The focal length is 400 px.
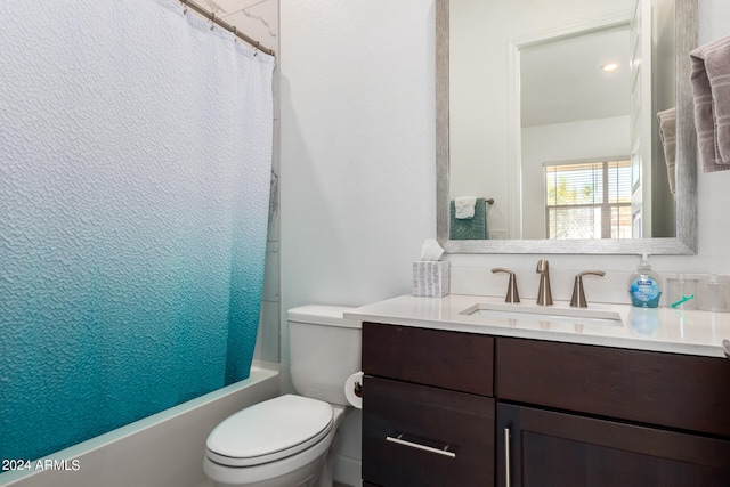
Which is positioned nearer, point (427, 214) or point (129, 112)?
point (129, 112)

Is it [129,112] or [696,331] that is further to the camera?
[129,112]

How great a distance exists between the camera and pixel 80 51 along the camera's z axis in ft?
3.82

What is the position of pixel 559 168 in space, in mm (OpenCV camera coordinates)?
(676, -262, 1379)

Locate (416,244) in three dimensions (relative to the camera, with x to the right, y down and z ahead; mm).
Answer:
(212, 5, 1624)

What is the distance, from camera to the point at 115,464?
124 centimetres

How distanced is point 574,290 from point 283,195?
4.42ft

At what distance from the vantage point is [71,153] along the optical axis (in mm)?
1150

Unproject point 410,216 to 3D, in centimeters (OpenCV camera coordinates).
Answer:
(19, -11, 164)

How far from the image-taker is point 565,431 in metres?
0.85

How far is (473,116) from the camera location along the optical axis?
151 cm

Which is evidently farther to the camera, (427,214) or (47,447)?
(427,214)

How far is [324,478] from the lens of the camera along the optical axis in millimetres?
1522

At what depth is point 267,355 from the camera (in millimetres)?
2006

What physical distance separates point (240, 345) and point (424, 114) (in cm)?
128

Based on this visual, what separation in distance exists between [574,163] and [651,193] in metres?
0.24

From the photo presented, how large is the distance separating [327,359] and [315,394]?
0.17 metres

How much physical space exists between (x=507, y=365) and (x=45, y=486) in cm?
127

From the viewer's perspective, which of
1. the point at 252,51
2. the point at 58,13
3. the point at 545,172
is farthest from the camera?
the point at 252,51

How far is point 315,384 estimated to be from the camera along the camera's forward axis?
1.61 meters

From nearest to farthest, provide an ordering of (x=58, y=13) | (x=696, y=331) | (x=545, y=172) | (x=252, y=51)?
(x=696, y=331), (x=58, y=13), (x=545, y=172), (x=252, y=51)

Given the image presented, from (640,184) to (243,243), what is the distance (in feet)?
5.03

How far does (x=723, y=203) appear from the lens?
3.82 feet
